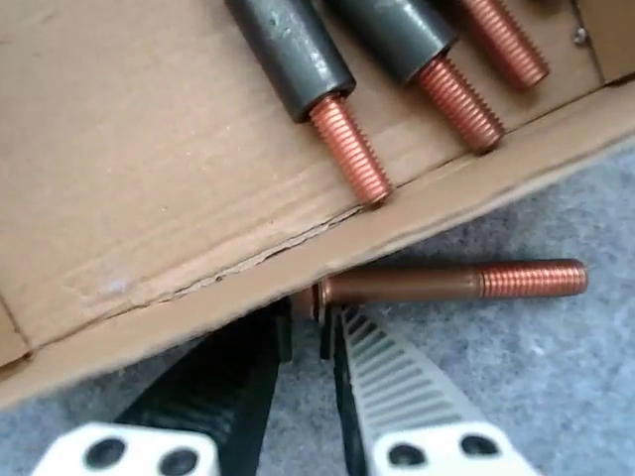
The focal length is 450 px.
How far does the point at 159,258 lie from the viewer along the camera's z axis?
0.400ft

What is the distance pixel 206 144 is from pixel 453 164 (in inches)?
2.57

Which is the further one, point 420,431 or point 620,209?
point 620,209

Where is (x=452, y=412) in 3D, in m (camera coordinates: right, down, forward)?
(0.024, 0.031, 0.081)

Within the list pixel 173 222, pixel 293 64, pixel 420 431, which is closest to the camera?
pixel 420 431

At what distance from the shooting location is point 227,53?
0.118 metres

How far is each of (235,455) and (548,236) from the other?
9.3 centimetres

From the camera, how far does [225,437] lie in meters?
0.077

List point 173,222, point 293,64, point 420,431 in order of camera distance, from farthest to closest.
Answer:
point 173,222
point 293,64
point 420,431

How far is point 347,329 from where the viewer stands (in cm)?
11.0

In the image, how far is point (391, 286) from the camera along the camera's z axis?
11.1 centimetres

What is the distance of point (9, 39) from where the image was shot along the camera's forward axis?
0.394 ft

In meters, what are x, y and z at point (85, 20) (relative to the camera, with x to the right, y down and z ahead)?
(-0.062, -0.058, 0.119)

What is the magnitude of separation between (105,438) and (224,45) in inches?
3.73

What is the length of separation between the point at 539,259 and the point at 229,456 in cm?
9.1

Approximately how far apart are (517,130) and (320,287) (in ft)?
0.212

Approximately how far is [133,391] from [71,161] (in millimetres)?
65

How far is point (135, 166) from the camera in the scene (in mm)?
121

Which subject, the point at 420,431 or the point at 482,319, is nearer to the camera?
the point at 420,431

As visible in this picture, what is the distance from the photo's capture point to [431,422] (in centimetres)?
8.0

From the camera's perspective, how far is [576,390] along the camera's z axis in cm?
12.0

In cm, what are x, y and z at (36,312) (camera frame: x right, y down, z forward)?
(-7.8, 2.1, 12.4)
